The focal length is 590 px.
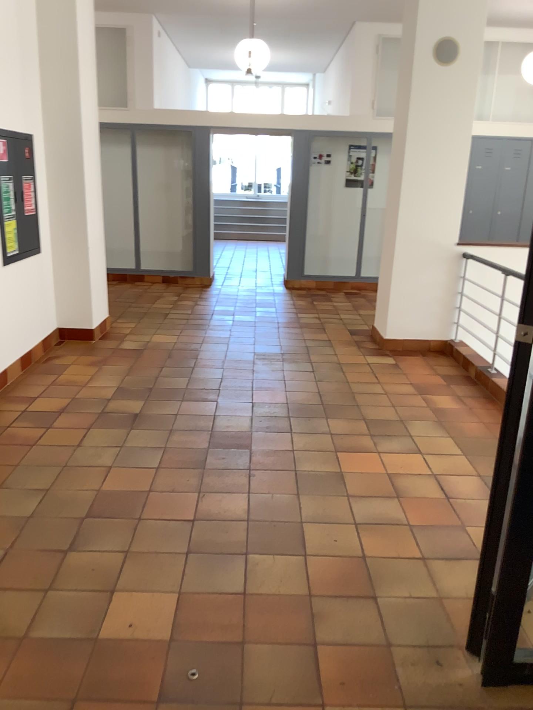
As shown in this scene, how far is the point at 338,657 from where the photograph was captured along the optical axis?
200cm

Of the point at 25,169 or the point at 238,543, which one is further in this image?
the point at 25,169

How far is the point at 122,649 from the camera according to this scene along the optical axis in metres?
2.00

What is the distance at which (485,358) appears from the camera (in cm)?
478

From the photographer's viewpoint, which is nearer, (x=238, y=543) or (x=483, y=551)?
(x=483, y=551)

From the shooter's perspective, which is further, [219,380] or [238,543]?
[219,380]

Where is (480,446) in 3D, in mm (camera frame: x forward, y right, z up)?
(3646, 1331, -616)

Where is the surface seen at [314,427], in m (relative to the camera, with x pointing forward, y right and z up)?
(3.85, 0.32, -0.52)

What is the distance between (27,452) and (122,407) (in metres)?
0.79

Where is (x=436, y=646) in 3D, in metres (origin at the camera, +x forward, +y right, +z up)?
(2.06, 0.60, -1.05)

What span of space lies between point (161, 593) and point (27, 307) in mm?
3190

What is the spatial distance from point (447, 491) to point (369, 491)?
41 cm

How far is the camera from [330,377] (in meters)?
4.80

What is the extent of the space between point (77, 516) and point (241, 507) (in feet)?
2.55

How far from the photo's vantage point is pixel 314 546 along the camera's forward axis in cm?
261

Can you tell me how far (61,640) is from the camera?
203cm

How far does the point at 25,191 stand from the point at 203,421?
7.67 ft

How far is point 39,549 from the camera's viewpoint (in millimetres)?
2533

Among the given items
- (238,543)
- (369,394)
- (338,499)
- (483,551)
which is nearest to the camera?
(483,551)

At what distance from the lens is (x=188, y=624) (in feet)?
6.98

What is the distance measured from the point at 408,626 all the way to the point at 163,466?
161 cm

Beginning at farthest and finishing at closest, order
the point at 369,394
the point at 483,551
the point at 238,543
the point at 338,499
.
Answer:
1. the point at 369,394
2. the point at 338,499
3. the point at 238,543
4. the point at 483,551

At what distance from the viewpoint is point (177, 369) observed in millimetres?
4887
